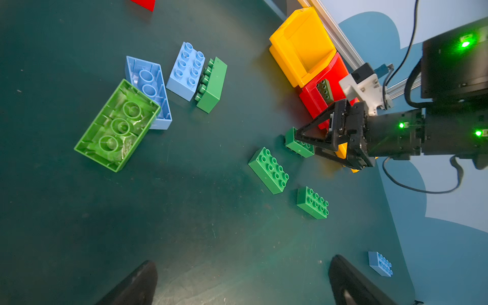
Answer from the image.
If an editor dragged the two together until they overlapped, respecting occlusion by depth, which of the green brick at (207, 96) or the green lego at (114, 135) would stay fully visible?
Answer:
the green lego
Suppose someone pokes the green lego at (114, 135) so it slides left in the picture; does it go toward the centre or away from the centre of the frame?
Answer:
away from the centre
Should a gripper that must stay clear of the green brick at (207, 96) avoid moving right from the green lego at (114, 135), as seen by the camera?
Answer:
yes
